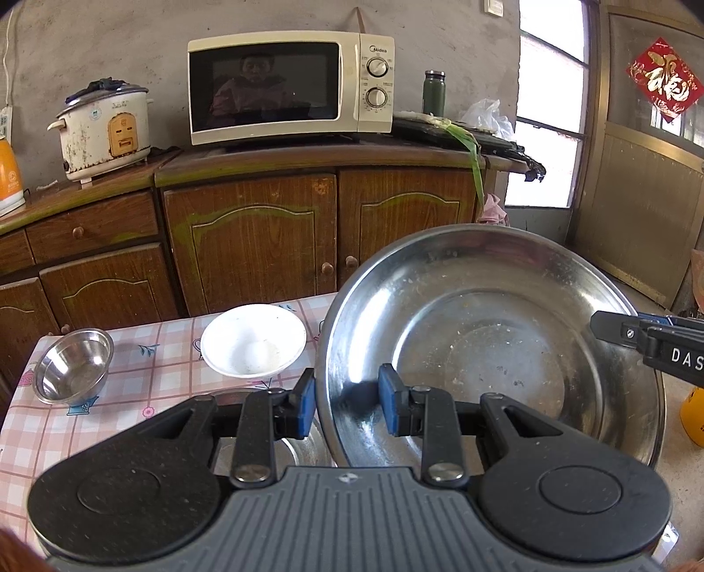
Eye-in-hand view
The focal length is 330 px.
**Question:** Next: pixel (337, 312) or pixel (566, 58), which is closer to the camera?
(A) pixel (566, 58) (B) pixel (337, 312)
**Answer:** (B)

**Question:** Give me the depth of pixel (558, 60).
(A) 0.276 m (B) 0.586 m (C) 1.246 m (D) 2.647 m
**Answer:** (C)

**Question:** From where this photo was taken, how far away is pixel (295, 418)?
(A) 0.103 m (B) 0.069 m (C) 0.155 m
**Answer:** (A)

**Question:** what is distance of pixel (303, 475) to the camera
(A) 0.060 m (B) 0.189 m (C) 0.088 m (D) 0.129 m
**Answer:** (A)

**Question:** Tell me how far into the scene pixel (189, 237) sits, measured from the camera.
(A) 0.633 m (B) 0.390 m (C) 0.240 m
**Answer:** (A)

